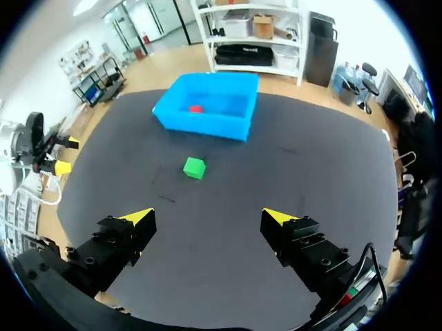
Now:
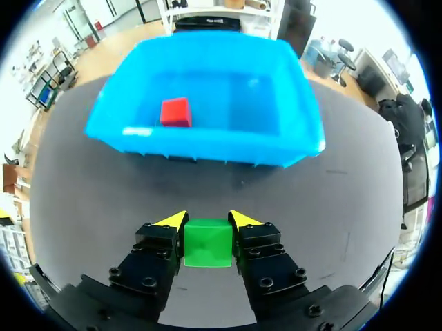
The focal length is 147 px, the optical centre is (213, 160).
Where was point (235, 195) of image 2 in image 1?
[216, 151]
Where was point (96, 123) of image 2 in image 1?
[158, 110]
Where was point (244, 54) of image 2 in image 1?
[237, 83]
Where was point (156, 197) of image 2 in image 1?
[178, 149]
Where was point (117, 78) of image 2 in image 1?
[169, 93]
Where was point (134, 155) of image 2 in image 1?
[172, 131]
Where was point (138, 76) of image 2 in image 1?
[181, 93]
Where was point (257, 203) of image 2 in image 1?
[226, 156]
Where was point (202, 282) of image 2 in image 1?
[186, 197]
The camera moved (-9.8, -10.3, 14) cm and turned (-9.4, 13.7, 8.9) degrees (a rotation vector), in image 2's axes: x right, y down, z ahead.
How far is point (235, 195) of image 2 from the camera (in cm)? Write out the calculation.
Match in image 1: (216, 151)
Lens distortion: small
Without the rotation = (216, 151) rotated by (9.4, -13.7, -8.9) degrees = (177, 128)
Shift in y = 128 - 195 = -67 px
Pixels from centre = 128 - 160 = -32 px
Depth = (focal length × move down - pixels from centre × move ahead) / shift = (147 × (-10.3) - (-32) × 14) / (-67) = (-1514.1 - (-448)) / (-67) = -1066.1 / (-67) = 15.9 cm
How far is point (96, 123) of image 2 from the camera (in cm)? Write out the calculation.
Match in image 1: (158, 110)
Lens distortion: too large to triangulate
Depth by eye ≈ 11.5 cm
